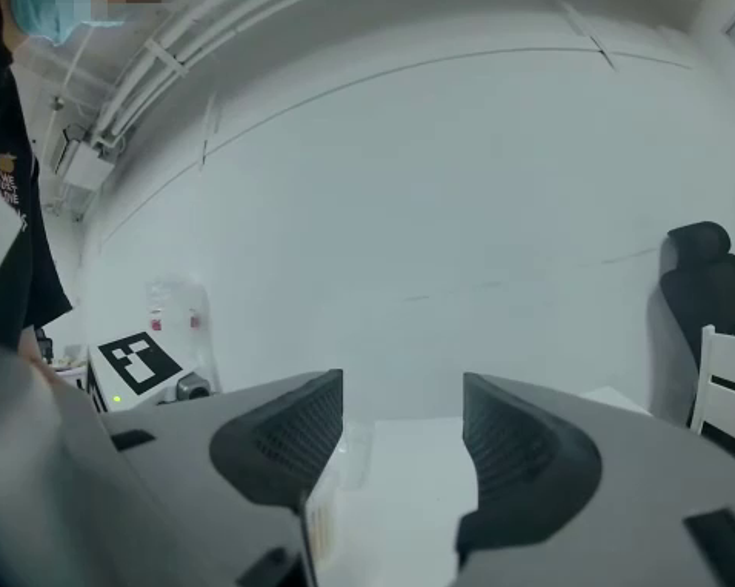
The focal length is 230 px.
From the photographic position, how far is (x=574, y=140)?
1.812ft

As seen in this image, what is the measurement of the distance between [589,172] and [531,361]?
750mm

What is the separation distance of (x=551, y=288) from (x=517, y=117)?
69.1cm

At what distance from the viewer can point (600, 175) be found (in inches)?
20.86

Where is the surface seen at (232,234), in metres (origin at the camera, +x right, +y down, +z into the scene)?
(-0.698, -0.281, 1.115)

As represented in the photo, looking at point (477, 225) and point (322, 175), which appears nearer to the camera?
point (477, 225)

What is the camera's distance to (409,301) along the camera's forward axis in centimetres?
81.2

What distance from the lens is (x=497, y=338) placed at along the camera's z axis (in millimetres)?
711

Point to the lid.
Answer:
(348, 454)

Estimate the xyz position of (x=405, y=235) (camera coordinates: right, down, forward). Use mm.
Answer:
(133, -207, 808)

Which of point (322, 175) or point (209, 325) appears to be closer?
point (322, 175)

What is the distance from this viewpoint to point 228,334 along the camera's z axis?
1137 millimetres

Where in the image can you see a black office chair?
(709, 286)

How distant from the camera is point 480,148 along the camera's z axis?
0.692m

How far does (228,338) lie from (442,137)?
1.358 m

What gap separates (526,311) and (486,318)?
0.142 meters

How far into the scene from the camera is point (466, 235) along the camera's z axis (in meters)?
0.732

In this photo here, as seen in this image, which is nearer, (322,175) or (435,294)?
(435,294)

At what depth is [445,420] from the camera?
1.768ft
